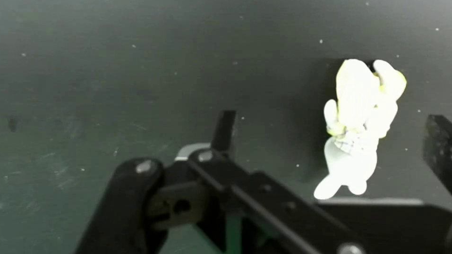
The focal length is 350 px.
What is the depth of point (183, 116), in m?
0.230
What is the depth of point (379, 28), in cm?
20.8
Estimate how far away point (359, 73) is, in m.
0.209
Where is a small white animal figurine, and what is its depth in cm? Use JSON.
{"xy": [358, 116], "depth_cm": 21.2}
